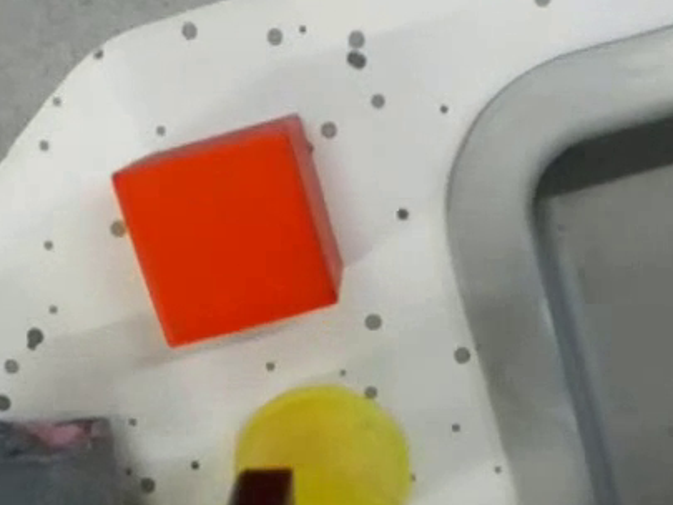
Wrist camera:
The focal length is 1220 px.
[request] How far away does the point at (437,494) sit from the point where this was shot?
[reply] Close to 22.8 cm.
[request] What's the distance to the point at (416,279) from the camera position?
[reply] Approximately 22.1 cm.
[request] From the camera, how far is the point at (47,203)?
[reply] 22.4 cm, roughly.
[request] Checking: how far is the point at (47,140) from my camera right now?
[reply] 22.2 cm from the camera.
